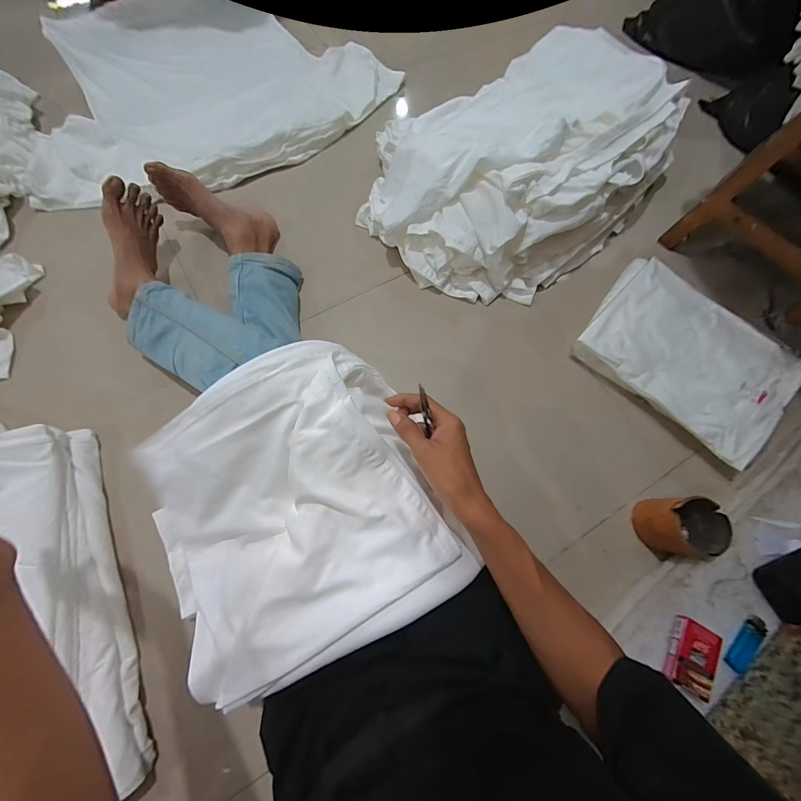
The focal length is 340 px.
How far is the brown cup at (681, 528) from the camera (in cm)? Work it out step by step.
Opposite edges: (632, 528), (732, 528)
Actual span ≈ 15.1 cm
Apparent span = 732 - 632 = 100 px
Depth = focal length * actual span / apparent span = 340 * 15.1 / 100 = 51.3 cm
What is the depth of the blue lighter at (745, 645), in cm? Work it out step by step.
Opposite edges: (762, 619), (732, 670)
Actual span ≈ 8.0 cm
Apparent span = sqrt((762 - 732)^2 + (670 - 619)^2) = 59 px
Depth = focal length * actual span / apparent span = 340 * 8.0 / 59 = 46.1 cm
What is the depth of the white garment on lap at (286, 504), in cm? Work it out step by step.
Opposite edges: (190, 693), (473, 548)
Actual span ≈ 36.9 cm
Apparent span = sqrt((473 - 190)^2 + (693 - 548)^2) = 318 px
Depth = focal length * actual span / apparent span = 340 * 36.9 / 318 = 39.5 cm
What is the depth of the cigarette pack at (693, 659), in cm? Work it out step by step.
Opposite edges: (701, 624), (685, 690)
Actual span ≈ 9.1 cm
Apparent span = sqrt((701 - 685)^2 + (690 - 624)^2) = 68 px
Depth = focal length * actual span / apparent span = 340 * 9.1 / 68 = 45.5 cm
